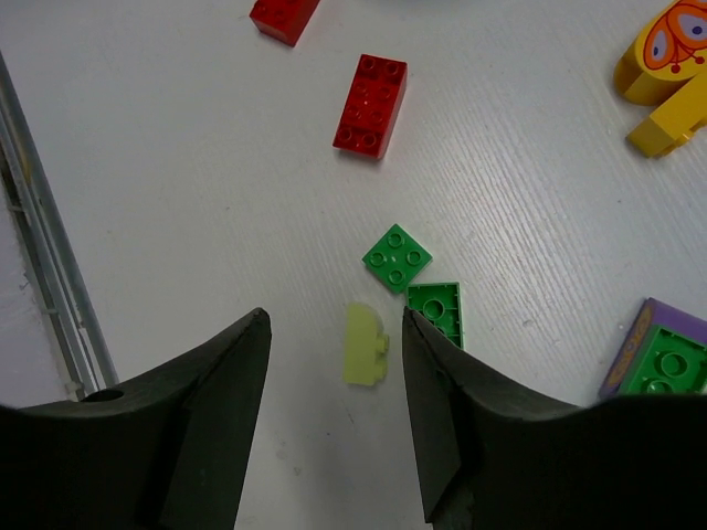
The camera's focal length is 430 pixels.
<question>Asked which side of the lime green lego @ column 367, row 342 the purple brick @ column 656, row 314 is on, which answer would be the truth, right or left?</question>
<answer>right</answer>
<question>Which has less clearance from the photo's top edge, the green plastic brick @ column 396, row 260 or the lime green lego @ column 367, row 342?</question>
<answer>the green plastic brick</answer>
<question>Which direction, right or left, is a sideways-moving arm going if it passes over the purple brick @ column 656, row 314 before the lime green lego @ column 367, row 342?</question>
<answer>left</answer>
